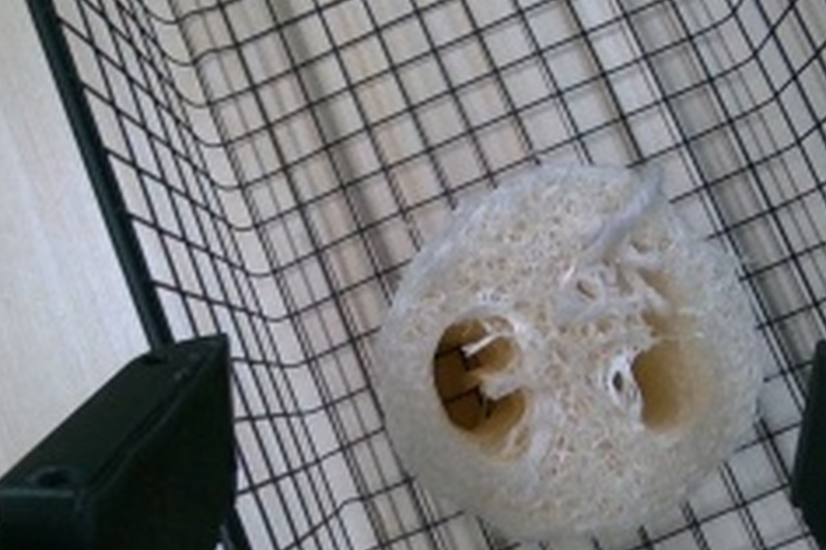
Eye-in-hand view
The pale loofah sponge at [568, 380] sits 12.2 cm from the camera.
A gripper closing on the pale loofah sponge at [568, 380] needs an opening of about 5.8 cm.
